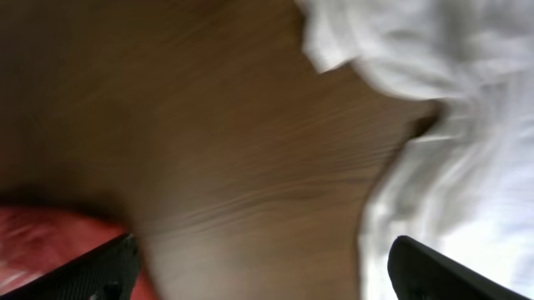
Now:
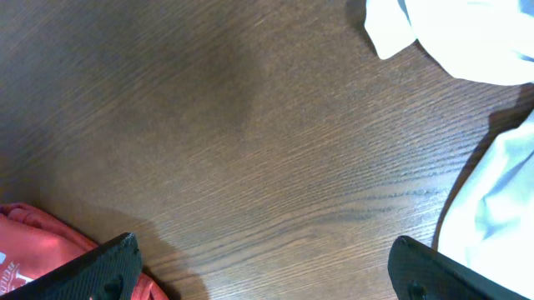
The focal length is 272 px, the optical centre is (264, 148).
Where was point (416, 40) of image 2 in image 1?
[352, 58]
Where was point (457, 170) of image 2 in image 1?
[379, 164]
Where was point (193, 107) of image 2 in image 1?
[168, 103]
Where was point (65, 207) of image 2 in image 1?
[65, 180]
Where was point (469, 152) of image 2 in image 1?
[388, 151]
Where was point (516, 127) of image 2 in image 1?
[425, 133]
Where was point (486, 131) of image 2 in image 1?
[403, 135]
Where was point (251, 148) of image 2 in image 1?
[218, 140]
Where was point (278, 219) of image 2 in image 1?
[241, 196]
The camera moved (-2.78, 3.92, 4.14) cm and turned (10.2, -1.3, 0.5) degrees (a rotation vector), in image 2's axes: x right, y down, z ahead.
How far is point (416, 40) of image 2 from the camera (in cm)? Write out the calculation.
In image 1: (352, 58)
Lens distortion: small
Without the rotation = (352, 58) rotated by (-10.2, 1.3, -0.5) degrees = (355, 108)
Shift in y = 108 − 40 = 68 px
Pixels from centre = 108 − 148 = -40 px
Depth = (focal length × move down − pixels from centre × move ahead) ÷ shift = (272 × 3.92 − (-40) × 4.14) ÷ 68 = (1066.24 − (-165.6)) ÷ 68 = 1231.84 ÷ 68 = 18.1 cm
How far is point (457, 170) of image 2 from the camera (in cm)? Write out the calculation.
In image 1: (379, 164)
Lens distortion: small
Without the rotation = (379, 164) rotated by (-10.2, 1.3, -0.5) degrees = (390, 213)
Shift in x = 390 − 457 = -67 px
Pixels from centre = 390 − 264 = 126 px
Depth = (focal length × move right − pixels from centre × move ahead) ÷ shift = (272 × (-2.78) − 126 × 4.14) ÷ (-67) = (-756.16 − 521.64) ÷ (-67) = -1277.8 ÷ (-67) = 19.1 cm
